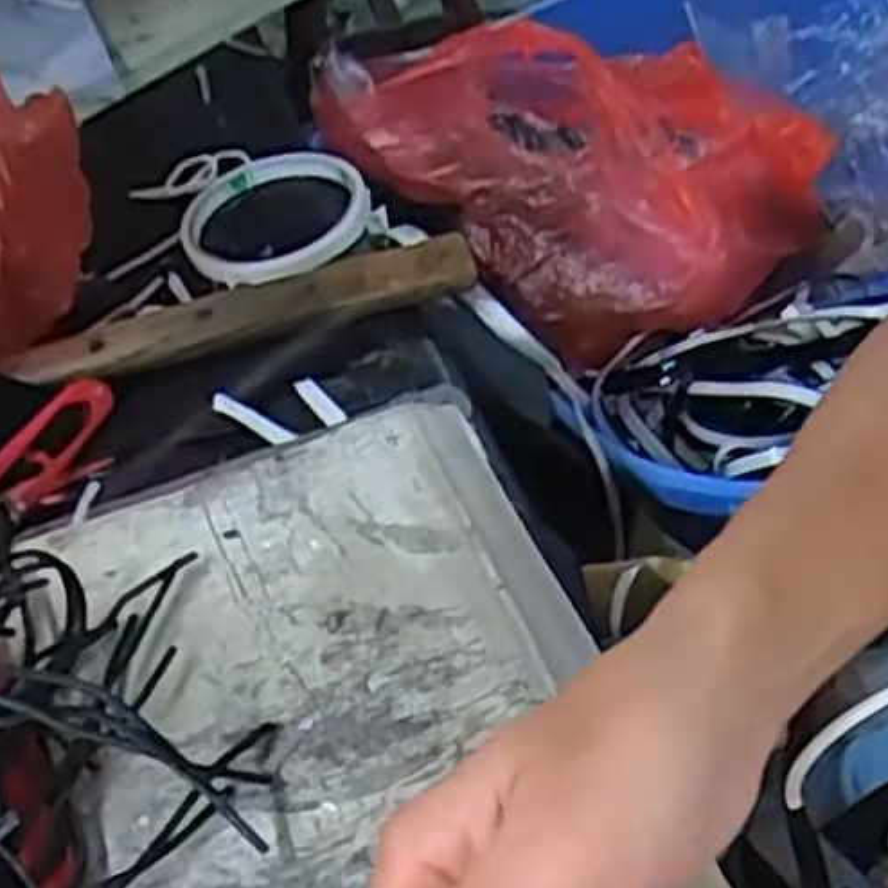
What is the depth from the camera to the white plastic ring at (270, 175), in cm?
56.1
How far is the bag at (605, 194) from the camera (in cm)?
76.4
